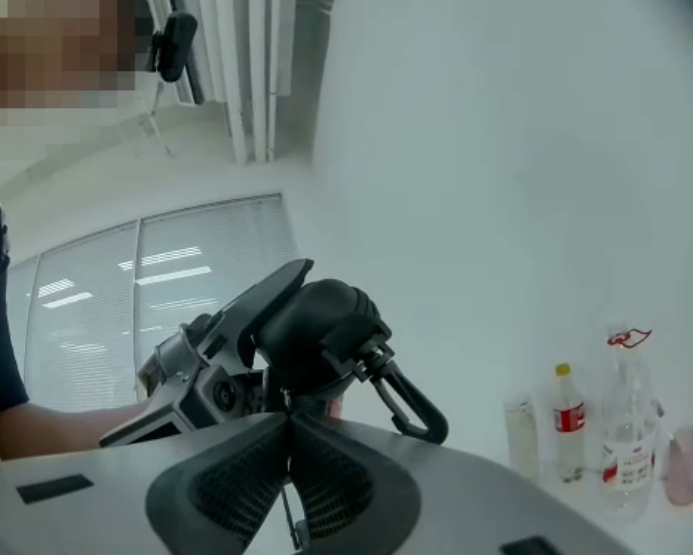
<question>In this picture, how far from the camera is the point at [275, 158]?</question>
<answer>1.77 m</answer>
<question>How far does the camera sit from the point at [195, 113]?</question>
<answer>1.70 m</answer>
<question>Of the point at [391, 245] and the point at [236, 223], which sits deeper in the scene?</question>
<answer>the point at [236, 223]</answer>
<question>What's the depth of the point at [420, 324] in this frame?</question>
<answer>0.82 m</answer>
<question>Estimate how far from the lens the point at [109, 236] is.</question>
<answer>1.10 m</answer>
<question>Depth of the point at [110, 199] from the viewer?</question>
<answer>1.21 m</answer>
